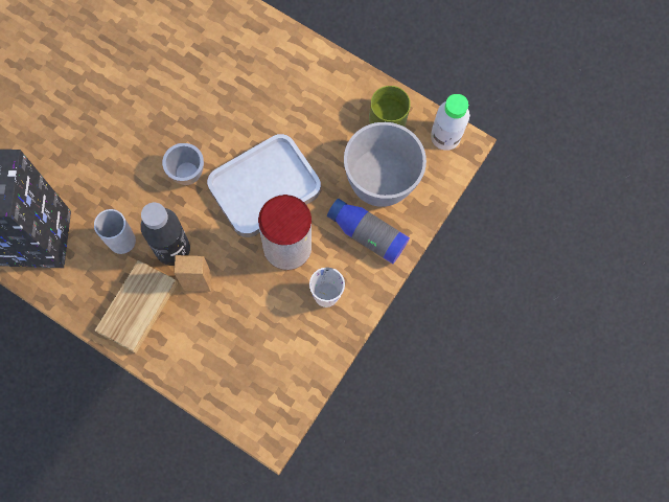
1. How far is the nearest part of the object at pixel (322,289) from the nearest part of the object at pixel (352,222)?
63 millimeters
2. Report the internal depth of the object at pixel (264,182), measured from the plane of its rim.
12 millimeters
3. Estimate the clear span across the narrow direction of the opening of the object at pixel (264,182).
95 millimeters
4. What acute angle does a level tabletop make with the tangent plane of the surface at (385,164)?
0 deg
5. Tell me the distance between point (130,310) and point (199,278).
110 millimeters
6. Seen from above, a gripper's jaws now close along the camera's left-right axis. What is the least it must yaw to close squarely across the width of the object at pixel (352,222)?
61 deg
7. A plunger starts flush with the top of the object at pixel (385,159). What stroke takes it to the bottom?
58 millimeters
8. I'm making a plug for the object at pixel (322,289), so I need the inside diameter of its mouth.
42 millimeters
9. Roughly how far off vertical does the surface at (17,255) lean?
0 deg
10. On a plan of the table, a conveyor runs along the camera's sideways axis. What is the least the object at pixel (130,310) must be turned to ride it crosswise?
23 deg
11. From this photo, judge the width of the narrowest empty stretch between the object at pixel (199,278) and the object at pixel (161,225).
17 millimeters
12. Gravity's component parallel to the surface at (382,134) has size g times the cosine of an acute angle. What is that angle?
9 deg
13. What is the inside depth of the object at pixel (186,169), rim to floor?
37 millimeters
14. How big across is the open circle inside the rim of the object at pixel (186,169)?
46 millimeters
